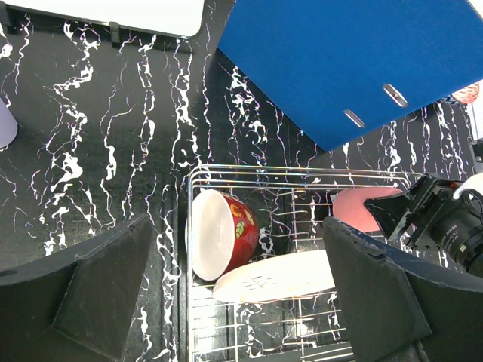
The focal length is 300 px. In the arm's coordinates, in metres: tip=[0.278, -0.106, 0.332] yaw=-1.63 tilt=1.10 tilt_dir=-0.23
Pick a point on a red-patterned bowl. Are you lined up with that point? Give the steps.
Red-patterned bowl: at (225, 230)
Where the gripper would land if lowered straight down: (172, 237)
Error right in the picture ≈ 0.051 m
Error up in the picture ≈ 0.007 m
Picture right, in the arm's axes = (cos(yaw), sin(yaw)) = (cos(-1.63), sin(-1.63)) = (-0.059, -0.998)
Picture up, in the arm's axes = (-sin(yaw), cos(yaw)) = (0.998, -0.059)
Move = error right · picture right + error up · picture up = 0.051 · (-0.059, -0.998) + 0.007 · (0.998, -0.059) = (0.004, -0.051) m
Target = tip + move = (0.278, -0.106) + (0.004, -0.051) = (0.282, -0.157) m
Length of the move = √(0.004² + (-0.051)²) = 0.051 m
Lined up (within 0.02 m)? 0.051 ≥ 0.02, so no
